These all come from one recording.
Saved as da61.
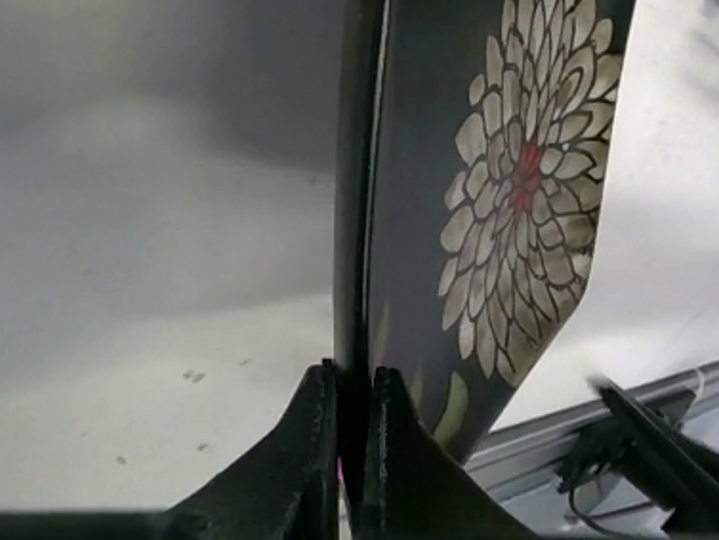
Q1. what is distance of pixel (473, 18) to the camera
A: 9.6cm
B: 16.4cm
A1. B

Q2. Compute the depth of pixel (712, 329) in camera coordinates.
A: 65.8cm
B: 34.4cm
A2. A

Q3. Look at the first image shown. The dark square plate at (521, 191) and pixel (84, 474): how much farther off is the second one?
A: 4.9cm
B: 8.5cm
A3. A

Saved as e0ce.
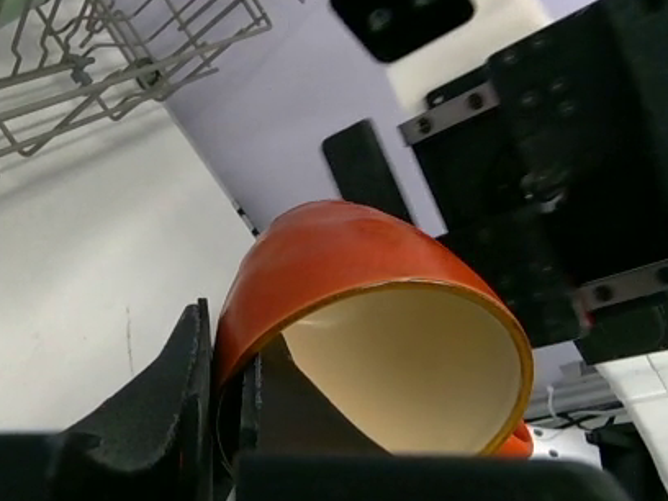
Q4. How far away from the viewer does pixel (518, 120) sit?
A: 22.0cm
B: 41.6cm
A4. A

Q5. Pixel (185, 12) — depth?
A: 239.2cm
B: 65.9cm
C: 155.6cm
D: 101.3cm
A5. B

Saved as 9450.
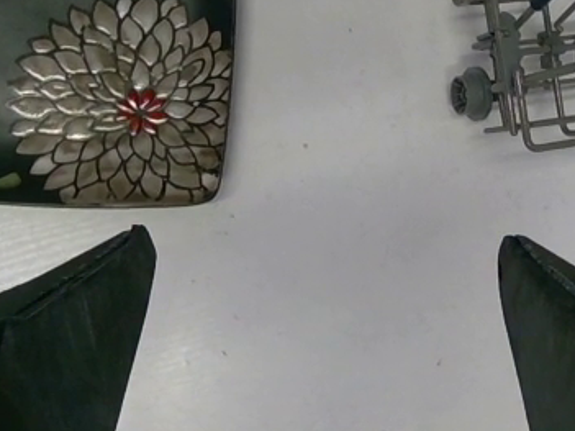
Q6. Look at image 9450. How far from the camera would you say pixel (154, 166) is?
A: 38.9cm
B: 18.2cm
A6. A

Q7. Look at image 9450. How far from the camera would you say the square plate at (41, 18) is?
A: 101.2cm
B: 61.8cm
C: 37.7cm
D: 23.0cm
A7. C

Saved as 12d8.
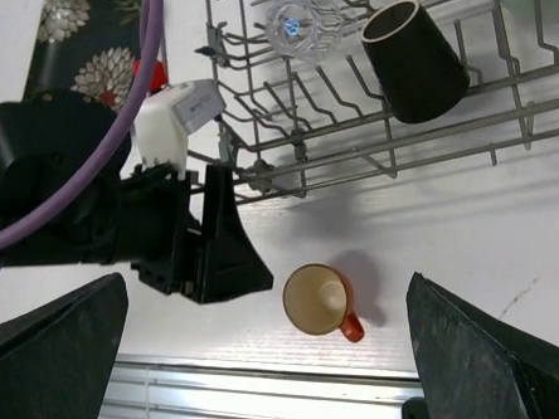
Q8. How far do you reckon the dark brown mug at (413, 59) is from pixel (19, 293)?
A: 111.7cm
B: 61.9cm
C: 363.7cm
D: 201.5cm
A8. B

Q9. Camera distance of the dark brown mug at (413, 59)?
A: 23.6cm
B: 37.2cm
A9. B

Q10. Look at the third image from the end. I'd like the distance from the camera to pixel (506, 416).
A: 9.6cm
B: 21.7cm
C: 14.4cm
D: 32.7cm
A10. C

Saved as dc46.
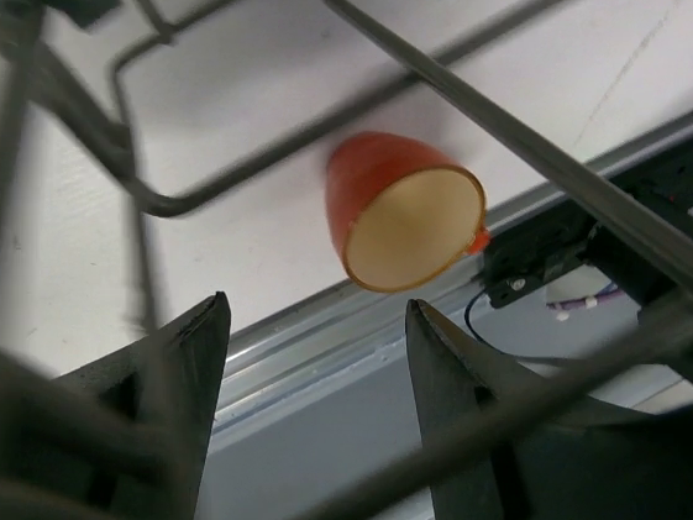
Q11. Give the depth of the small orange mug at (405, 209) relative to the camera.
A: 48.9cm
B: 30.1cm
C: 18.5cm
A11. C

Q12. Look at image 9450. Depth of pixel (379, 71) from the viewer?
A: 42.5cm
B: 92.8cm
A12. A

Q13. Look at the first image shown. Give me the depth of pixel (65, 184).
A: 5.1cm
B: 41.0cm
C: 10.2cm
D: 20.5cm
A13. D

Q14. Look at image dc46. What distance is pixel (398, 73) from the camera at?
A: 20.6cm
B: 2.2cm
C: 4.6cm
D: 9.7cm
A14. A

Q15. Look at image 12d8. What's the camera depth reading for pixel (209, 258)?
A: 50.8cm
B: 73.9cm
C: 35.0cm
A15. C

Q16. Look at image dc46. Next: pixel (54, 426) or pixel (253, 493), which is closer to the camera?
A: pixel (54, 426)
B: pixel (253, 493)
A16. A

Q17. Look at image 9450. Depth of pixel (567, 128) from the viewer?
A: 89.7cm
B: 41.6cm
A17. B

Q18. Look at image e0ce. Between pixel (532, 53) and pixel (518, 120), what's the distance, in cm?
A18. 2.2cm

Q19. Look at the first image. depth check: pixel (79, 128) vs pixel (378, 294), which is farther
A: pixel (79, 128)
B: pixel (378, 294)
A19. A

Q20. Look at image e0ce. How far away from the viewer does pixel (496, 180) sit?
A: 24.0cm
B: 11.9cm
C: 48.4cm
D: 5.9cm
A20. A

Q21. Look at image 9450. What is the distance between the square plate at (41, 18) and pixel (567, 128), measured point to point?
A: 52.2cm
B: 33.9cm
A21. B

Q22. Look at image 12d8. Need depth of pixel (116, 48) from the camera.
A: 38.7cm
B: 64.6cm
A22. B

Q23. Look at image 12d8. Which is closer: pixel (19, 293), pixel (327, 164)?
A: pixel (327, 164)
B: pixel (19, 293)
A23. A

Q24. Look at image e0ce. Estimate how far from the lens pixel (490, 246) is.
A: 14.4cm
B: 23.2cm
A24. B

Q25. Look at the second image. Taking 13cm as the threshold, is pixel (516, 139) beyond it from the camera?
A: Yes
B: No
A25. A

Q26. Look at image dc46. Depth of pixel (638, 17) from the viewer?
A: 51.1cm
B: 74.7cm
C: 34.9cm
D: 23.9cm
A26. D

